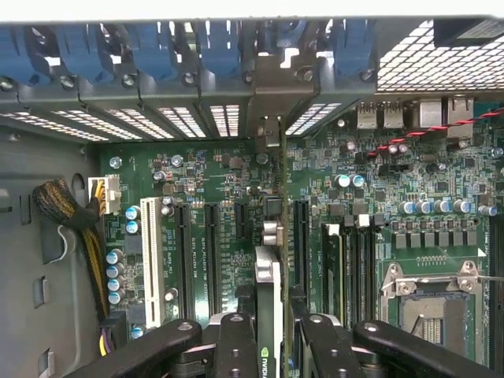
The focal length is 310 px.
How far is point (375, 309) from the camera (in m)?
0.220
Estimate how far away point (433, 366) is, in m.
0.079
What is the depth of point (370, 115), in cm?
20.1
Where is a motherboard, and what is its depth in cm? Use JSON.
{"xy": [387, 240], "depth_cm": 22.1}
